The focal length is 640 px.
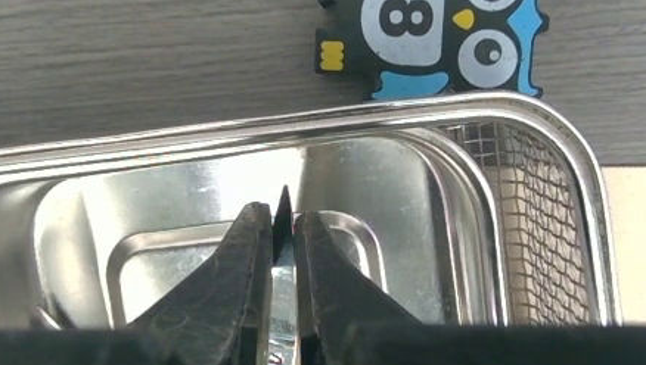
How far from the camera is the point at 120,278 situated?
22.2 cm

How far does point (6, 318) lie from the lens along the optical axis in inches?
7.86

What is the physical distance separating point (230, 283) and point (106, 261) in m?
0.139

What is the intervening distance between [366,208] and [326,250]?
92 millimetres

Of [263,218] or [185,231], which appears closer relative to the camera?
[263,218]

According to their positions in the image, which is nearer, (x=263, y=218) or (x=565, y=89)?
(x=263, y=218)

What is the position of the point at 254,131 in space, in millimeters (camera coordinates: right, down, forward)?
(-16, -12, 150)

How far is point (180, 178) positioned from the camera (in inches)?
8.39

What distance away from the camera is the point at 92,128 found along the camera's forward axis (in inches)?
8.60

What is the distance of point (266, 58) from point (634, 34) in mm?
118

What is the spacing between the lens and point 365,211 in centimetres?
20.4

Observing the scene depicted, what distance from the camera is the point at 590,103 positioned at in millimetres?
207

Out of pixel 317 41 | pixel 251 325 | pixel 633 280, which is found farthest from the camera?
pixel 633 280

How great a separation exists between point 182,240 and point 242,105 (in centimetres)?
5.1

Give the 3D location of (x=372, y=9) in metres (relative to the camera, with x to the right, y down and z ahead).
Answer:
(0.015, -0.052, 0.189)

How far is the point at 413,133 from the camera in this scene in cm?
15.6

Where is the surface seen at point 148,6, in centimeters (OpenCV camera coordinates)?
(-5.9, -6.0, 21.0)

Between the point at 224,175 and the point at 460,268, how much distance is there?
3.17 inches

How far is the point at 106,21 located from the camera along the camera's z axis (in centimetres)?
21.2

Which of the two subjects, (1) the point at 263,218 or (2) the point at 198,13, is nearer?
(1) the point at 263,218

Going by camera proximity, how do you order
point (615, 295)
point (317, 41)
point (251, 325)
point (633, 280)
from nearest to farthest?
point (251, 325) < point (615, 295) < point (317, 41) < point (633, 280)

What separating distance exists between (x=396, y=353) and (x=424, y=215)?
16.7cm

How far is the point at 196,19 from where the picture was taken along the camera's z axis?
21.0cm
